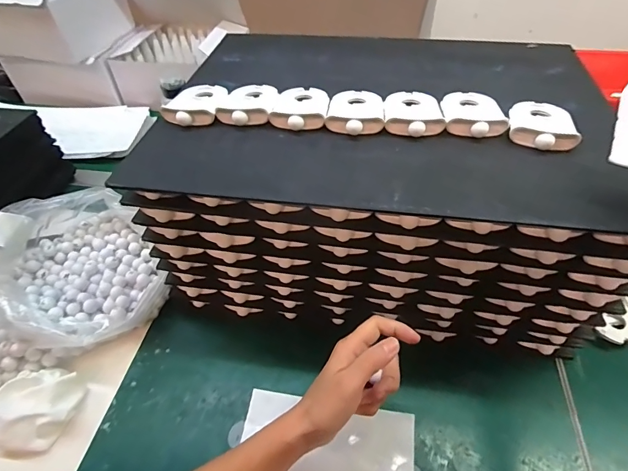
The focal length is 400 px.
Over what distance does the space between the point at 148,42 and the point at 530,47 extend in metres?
0.75

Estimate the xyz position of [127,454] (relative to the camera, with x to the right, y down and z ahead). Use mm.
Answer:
(-185, 217, 394)

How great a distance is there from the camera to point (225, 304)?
50.1 cm

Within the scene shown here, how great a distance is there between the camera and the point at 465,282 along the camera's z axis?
39.3 cm

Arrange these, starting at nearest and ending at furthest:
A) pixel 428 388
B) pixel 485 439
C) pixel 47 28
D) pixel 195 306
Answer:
pixel 485 439
pixel 428 388
pixel 195 306
pixel 47 28

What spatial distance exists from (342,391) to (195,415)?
0.19 m

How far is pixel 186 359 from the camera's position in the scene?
47.1cm

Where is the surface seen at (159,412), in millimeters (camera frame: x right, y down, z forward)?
(-165, 190, 426)

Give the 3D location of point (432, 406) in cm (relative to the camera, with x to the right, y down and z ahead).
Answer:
(12.9, 18.6, 43.1)

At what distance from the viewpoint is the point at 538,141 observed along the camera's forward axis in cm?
36.8

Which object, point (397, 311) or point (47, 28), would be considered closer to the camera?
point (397, 311)

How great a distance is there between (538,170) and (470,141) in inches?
2.66

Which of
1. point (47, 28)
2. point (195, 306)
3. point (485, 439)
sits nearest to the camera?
point (485, 439)

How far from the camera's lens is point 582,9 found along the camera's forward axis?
111.4 cm

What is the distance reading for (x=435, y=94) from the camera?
0.44m

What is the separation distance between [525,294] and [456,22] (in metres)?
1.06

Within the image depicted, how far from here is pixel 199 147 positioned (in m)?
0.40

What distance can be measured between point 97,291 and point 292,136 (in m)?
0.32

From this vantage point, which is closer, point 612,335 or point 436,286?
point 436,286

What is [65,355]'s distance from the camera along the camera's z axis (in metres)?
0.45

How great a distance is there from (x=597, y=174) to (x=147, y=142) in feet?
1.42

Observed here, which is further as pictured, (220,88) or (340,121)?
(220,88)

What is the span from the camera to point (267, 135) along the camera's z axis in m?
0.41
